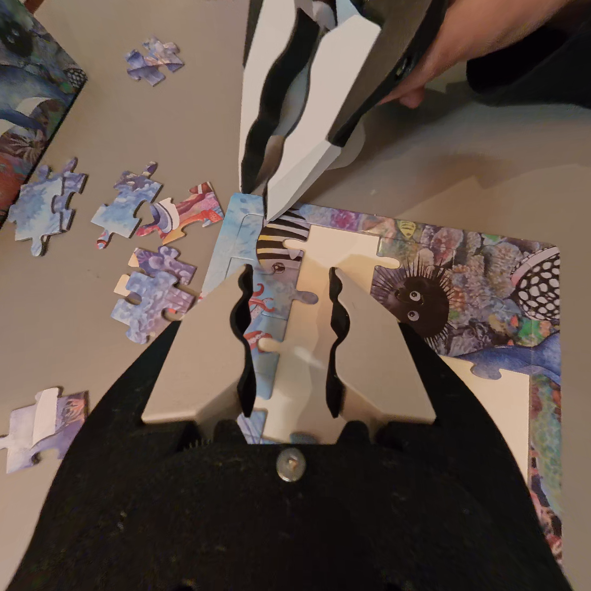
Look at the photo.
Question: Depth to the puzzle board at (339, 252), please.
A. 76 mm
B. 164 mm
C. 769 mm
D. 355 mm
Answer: B

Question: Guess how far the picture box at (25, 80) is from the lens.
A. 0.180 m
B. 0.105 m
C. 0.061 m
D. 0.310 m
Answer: A

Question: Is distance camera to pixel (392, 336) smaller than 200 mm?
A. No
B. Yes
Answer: B

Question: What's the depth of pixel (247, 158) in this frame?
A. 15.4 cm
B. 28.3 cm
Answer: A

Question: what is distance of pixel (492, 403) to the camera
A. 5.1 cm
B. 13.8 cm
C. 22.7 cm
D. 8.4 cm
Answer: B

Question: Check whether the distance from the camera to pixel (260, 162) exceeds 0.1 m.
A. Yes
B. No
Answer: A

